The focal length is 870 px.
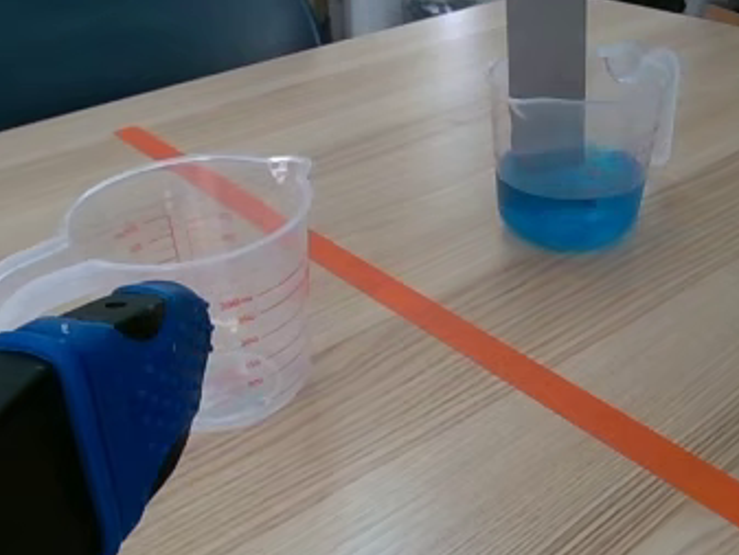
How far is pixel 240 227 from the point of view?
36.4cm

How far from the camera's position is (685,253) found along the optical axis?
0.450 m

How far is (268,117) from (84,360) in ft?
1.950

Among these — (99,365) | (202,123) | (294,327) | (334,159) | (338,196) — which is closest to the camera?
(99,365)

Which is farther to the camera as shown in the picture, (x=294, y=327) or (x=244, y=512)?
(x=294, y=327)

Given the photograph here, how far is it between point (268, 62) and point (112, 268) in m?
0.541

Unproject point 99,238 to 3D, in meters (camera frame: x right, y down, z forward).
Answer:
(-0.104, -0.015, 0.340)

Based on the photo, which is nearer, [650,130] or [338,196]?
[650,130]

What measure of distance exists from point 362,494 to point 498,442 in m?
0.058

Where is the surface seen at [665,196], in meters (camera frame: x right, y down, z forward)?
(0.177, -0.048, 0.511)

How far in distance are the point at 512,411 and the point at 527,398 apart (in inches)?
0.43

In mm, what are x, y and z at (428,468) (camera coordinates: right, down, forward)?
(22, 71, 318)

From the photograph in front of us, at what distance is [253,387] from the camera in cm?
33.9

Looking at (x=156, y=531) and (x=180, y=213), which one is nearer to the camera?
(x=156, y=531)

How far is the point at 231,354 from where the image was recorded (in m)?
0.324

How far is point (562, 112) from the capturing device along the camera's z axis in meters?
0.412

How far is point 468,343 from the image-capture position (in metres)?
0.391

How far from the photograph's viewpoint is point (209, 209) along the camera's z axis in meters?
0.363

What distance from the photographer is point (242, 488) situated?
1.034ft

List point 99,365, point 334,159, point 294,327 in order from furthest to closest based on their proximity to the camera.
1. point 334,159
2. point 294,327
3. point 99,365

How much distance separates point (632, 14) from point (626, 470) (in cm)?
69.9

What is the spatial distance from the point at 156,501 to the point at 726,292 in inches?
11.05

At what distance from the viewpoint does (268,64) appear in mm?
791
